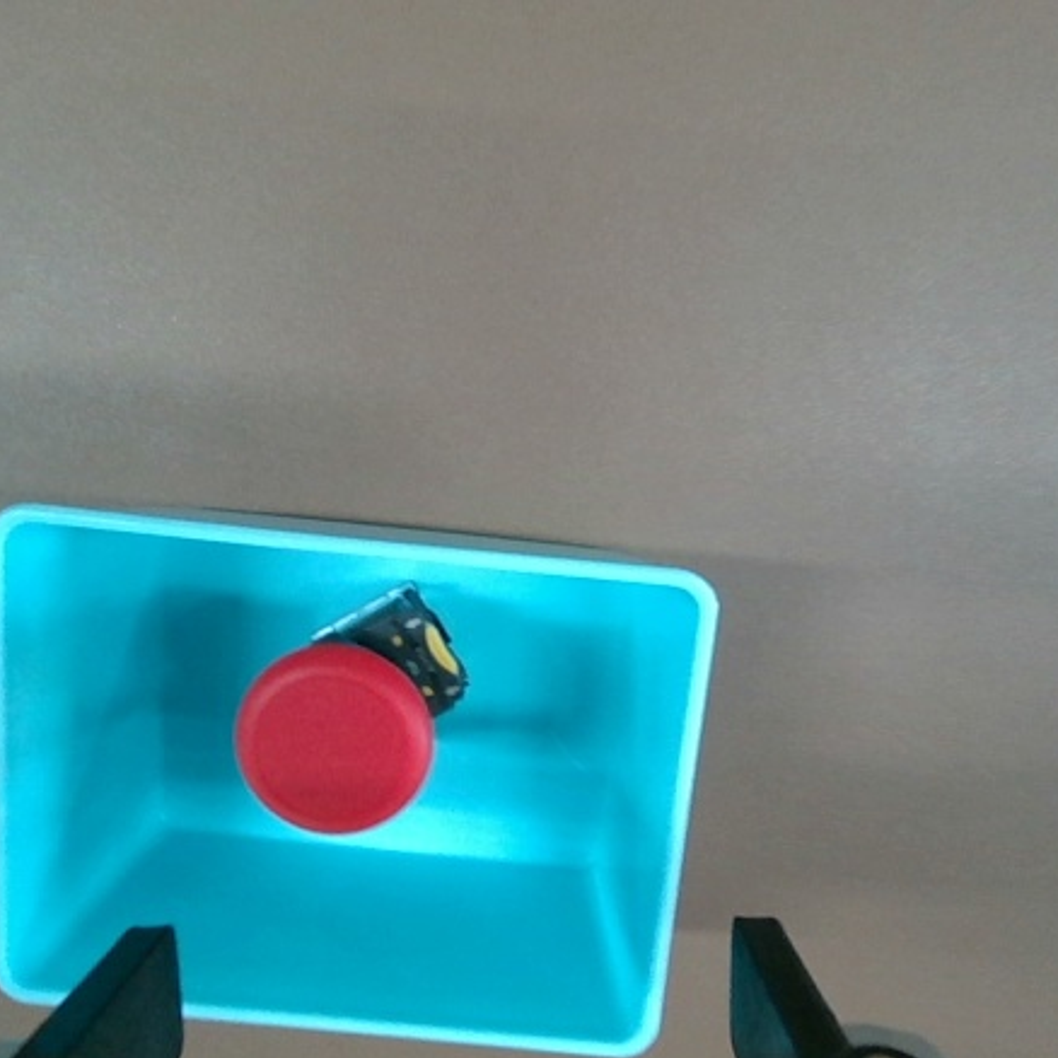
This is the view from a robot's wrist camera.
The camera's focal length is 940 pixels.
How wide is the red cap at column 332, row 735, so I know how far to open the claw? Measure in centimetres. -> About 4.0 centimetres
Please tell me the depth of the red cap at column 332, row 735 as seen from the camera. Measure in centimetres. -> About 19.2 centimetres
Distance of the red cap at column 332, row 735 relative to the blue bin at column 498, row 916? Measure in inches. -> About 3.8 inches
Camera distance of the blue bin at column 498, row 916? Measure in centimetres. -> About 25.8 centimetres
